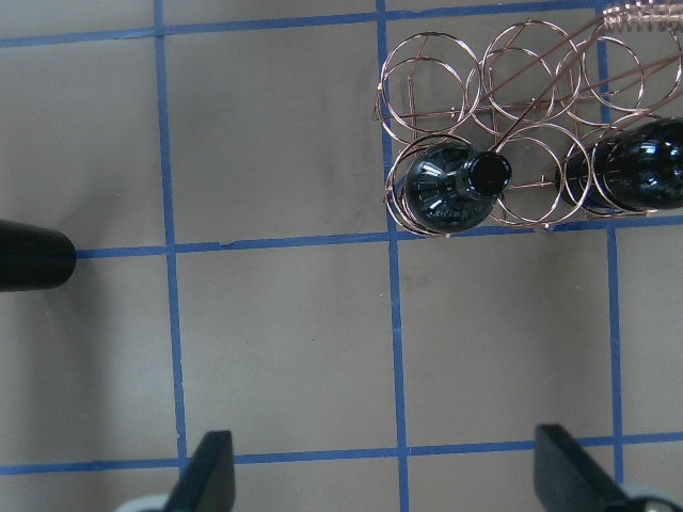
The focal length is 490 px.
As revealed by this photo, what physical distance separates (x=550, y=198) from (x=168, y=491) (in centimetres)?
53.5

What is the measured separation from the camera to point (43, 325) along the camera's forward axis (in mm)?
549

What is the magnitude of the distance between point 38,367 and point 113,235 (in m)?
0.172

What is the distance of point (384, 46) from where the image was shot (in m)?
0.537

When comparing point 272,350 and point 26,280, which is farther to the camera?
point 272,350

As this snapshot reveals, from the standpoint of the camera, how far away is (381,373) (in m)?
0.547

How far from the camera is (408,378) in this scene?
21.51 inches

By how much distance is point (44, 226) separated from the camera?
54.6cm

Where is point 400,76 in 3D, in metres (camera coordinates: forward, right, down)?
(0.538, 0.058, -0.193)

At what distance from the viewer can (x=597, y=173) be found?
0.430 m

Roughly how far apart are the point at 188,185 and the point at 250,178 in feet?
0.225

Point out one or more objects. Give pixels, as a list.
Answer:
- basket [503,96]

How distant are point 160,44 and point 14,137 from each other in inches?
7.59

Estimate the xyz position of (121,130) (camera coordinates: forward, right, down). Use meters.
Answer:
(0.542, -0.250, -0.135)

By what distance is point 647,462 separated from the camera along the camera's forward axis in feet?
1.790

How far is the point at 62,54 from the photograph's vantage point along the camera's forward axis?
1.772ft
